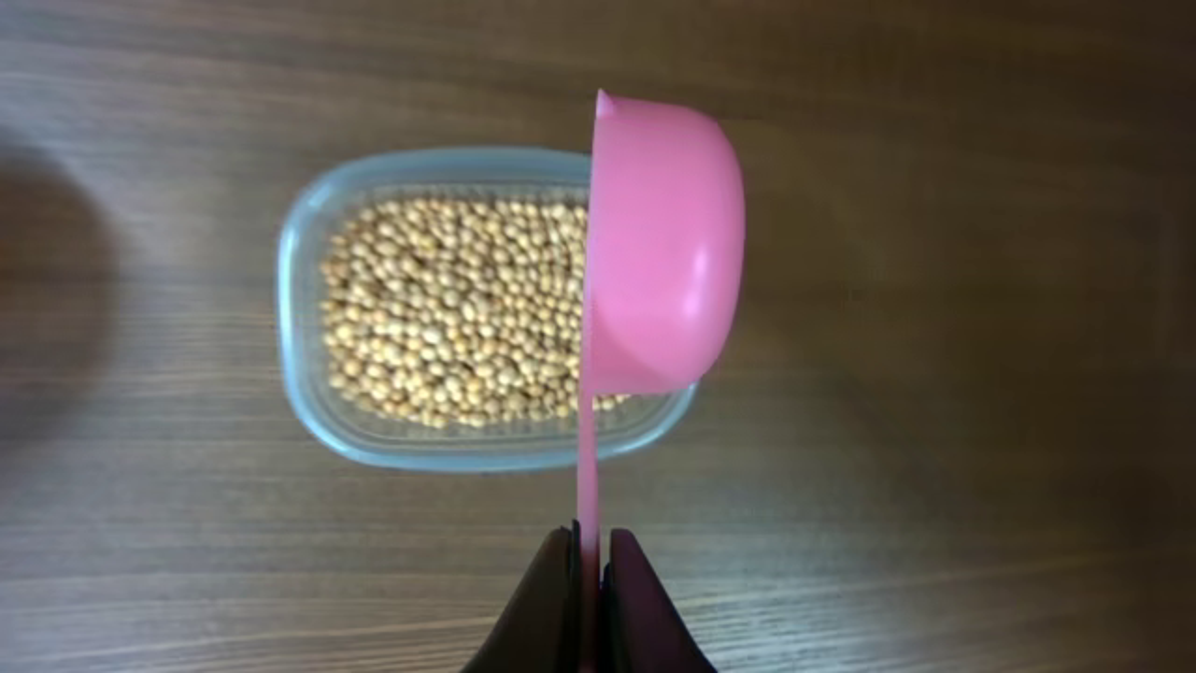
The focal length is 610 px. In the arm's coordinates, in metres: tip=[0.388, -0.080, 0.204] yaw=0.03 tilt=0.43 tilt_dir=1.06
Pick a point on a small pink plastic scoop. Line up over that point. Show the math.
Small pink plastic scoop: at (666, 184)
Going straight down, the gripper lands at: (503, 395)
Error right in the image ≈ 0.019 m
Error up in the image ≈ 0.062 m
Image right, in the arm's axes = (cos(yaw), sin(yaw)) = (cos(0.03), sin(0.03)) = (1.000, 0.030)
Image up, in the arm's axes = (-sin(yaw), cos(yaw)) = (-0.030, 1.000)
Move = error right × image right + error up × image up = 0.019 × (1.000, 0.030) + 0.062 × (-0.030, 1.000) = (0.017, 0.063) m
Goal = tip + move = (0.388, -0.080) + (0.017, 0.063) = (0.405, -0.017) m
Length of the move = √(0.017² + 0.063²) = 0.065 m
Lined up to begin with (within 0.02 m)? 0.065 ≥ 0.02, so no
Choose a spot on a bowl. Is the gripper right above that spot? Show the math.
Bowl: at (533, 174)
Going straight down, the gripper lands at: (503, 395)
Error right in the image ≈ 0.010 m
Error up in the image ≈ 0.087 m
Image right, in the arm's axes = (cos(yaw), sin(yaw)) = (cos(0.03), sin(0.03)) = (1.000, 0.030)
Image up, in the arm's axes = (-sin(yaw), cos(yaw)) = (-0.030, 1.000)
Move = error right × image right + error up × image up = 0.010 × (1.000, 0.030) + 0.087 × (-0.030, 1.000) = (0.007, 0.087) m
Goal = tip + move = (0.388, -0.080) + (0.007, 0.087) = (0.395, 0.007) m
Length of the move = √(0.007² + 0.087²) = 0.087 m
Lined up (within 0.02 m)? 0.087 ≥ 0.02, so no
